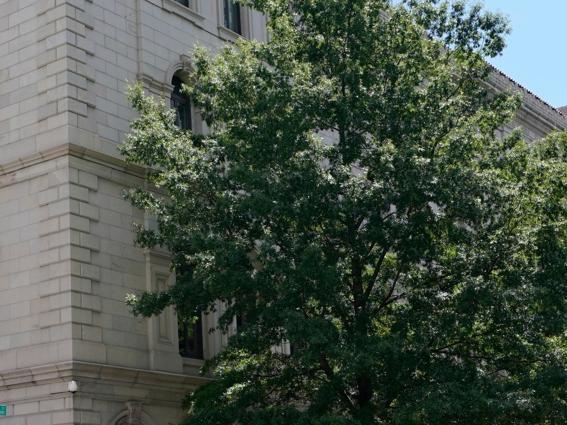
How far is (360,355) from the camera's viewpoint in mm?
23003

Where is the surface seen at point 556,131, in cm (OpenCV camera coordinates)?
(675, -202, 3011)

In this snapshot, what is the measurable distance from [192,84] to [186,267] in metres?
5.46

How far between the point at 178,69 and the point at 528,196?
10246mm

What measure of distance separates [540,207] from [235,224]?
22.9 feet

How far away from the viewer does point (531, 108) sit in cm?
5555

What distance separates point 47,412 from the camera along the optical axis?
25.9 m

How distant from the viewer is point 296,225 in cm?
2534

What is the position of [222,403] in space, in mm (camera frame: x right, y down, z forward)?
(-1382, 4304, 25985)

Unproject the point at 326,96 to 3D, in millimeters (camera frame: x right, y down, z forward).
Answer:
(934, -2589, 26069)

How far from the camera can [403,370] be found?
24338 mm

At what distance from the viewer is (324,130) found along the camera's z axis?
1228 inches

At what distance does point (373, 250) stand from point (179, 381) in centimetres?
625

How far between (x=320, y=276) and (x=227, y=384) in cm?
375

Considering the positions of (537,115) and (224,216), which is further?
(537,115)

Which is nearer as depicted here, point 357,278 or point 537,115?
point 357,278

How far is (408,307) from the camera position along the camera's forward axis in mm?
26006

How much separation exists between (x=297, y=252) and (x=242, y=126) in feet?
10.7

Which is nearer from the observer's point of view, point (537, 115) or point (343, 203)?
point (343, 203)

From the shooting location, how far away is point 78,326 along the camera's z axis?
26.1 m

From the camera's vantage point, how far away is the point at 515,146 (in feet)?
92.2
